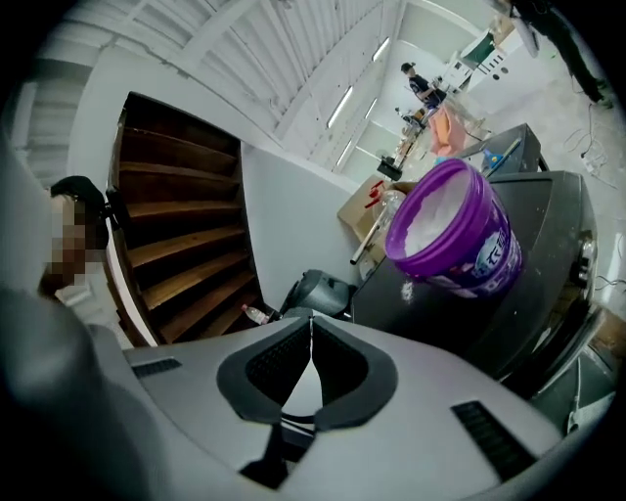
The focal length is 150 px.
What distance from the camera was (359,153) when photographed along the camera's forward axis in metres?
5.029

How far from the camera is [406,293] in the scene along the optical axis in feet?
1.088

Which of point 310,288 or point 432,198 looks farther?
point 310,288

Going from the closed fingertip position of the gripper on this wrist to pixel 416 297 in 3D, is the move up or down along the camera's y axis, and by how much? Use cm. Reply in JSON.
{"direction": "down", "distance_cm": 6.6}

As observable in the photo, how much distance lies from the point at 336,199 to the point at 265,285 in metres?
1.312

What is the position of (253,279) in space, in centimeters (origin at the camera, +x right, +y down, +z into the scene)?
(-72.3, 40.6, 171.2)

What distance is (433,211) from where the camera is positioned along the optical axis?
0.644 ft

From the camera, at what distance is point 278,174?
1494 millimetres

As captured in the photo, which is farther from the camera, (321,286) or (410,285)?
(321,286)

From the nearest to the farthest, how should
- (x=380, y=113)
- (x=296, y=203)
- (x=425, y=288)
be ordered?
(x=425, y=288), (x=296, y=203), (x=380, y=113)

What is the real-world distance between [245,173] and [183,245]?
3.486ft

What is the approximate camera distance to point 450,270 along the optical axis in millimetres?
125

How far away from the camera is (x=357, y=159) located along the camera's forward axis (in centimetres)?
508.3

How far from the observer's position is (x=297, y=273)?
166.9cm

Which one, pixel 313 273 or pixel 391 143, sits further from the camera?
pixel 391 143

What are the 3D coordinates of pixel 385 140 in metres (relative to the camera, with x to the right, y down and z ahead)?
(2.794, -4.065, 4.648)

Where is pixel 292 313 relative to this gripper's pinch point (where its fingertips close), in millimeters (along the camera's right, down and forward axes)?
(-88, 265, 551)

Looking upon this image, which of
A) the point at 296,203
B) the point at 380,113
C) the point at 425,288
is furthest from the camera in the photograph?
the point at 380,113

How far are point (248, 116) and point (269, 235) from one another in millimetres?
1274

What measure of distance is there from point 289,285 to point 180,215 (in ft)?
4.256

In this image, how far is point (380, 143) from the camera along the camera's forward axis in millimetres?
4701

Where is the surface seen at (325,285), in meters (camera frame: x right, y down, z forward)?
(0.099, 0.320, 1.184)

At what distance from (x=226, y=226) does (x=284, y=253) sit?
2.262 feet

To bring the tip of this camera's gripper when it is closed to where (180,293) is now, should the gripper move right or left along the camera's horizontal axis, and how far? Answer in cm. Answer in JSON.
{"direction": "left", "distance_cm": 93.7}

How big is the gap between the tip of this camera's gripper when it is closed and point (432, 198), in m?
0.259

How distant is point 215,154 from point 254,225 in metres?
0.844

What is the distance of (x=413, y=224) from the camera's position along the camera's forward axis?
229 mm
